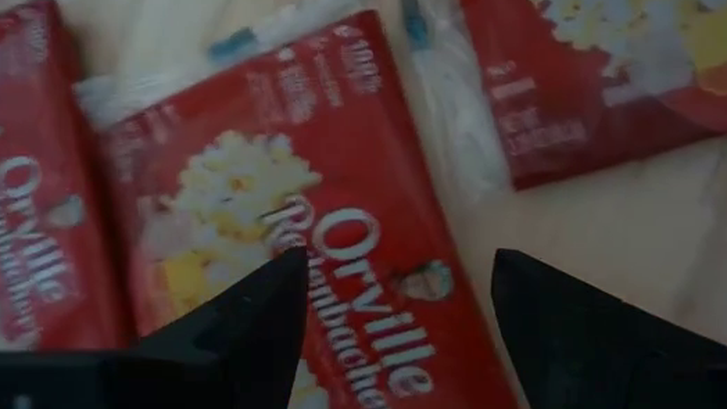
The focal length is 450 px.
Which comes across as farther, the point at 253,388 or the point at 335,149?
the point at 335,149

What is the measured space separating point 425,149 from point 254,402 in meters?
0.09

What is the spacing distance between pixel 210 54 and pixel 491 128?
0.322ft

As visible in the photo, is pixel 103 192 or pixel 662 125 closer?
pixel 662 125

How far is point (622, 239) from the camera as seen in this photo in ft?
0.41

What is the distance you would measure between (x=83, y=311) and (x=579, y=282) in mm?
143

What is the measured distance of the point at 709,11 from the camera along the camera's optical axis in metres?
0.11

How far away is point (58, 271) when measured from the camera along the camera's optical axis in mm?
145

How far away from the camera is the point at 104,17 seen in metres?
0.16

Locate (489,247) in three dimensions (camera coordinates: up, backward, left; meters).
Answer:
(-0.012, -0.131, -0.037)

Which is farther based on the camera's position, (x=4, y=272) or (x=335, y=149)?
(x=4, y=272)

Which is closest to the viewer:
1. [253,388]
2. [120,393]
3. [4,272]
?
[120,393]

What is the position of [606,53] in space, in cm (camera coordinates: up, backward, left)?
(4.0, -11.7, -6.5)

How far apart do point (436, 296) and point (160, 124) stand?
0.331 ft

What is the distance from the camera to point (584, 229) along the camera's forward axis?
12.6cm

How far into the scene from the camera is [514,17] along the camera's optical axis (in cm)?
12.4

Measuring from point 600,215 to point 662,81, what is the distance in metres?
0.04

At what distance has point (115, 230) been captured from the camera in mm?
148

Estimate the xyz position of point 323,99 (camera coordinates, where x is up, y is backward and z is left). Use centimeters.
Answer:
(3.1, -13.0, 1.1)

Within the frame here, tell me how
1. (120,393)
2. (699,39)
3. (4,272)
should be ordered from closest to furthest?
1. (120,393)
2. (699,39)
3. (4,272)

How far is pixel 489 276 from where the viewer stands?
0.13m

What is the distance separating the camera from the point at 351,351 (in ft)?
0.41

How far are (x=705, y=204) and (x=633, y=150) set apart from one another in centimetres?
2.7
